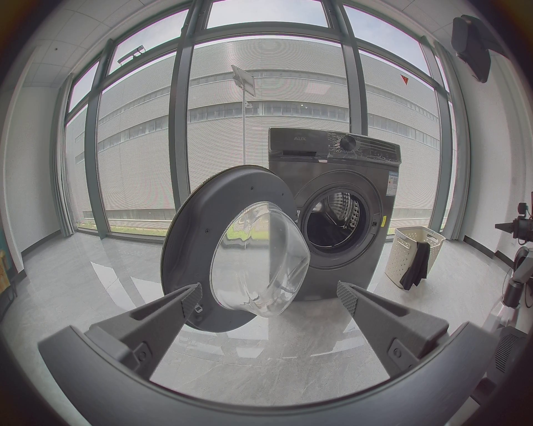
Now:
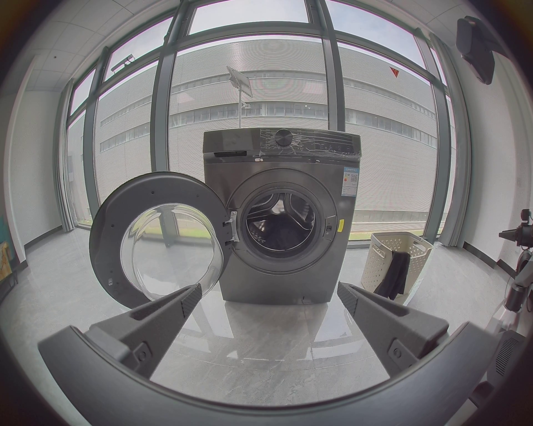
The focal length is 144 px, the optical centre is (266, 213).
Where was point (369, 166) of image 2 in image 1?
hidden
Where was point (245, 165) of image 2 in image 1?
[312, 166]
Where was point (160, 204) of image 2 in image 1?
[256, 202]
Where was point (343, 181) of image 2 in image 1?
[388, 183]
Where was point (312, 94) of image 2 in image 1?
[336, 97]
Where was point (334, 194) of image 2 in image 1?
[381, 194]
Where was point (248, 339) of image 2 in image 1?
[305, 336]
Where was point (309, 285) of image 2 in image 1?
[352, 277]
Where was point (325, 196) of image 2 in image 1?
[374, 195]
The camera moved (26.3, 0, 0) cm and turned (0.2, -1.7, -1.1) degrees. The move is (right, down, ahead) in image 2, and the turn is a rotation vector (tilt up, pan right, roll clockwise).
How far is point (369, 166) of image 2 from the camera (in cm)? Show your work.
Match in image 1: hidden, so can't triangulate
Depth by eye ≈ 104.4 cm
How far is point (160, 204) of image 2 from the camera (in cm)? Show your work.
Match in image 1: (256, 202)
Lens distortion: too large to triangulate
Depth by eye ≈ 32.2 cm
